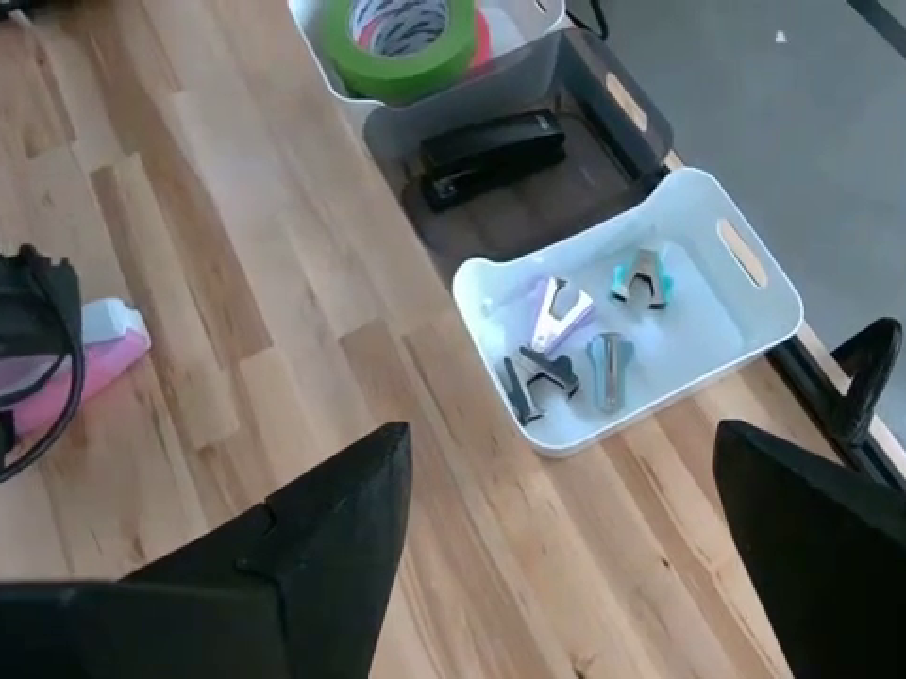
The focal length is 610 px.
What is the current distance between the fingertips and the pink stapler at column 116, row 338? approximately 443 millimetres
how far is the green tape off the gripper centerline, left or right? left: 100 millimetres
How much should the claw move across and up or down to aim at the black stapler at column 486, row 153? left: 34 millimetres; up: 25 millimetres
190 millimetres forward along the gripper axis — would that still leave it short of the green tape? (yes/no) yes
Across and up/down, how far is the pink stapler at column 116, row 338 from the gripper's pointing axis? left: 299 millimetres; down: 96 millimetres
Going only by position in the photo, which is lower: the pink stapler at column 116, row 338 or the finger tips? the finger tips
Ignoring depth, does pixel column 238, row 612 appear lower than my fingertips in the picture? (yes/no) yes
